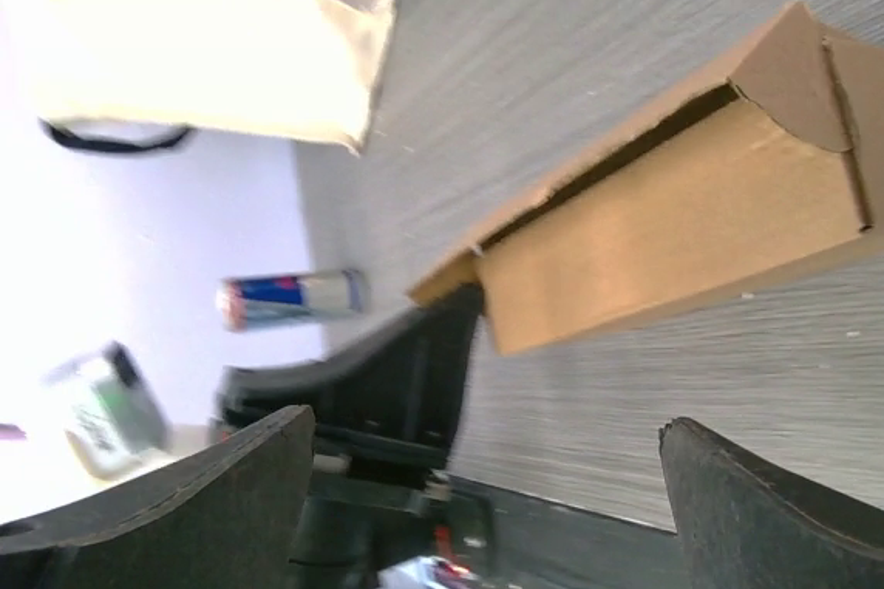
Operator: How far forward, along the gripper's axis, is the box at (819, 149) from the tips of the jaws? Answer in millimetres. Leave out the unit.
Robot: 55
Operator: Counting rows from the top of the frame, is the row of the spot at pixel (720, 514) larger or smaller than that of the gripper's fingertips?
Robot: larger
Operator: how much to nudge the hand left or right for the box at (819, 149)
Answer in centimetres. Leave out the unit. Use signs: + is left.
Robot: -8.4
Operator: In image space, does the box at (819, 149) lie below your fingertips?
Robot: no
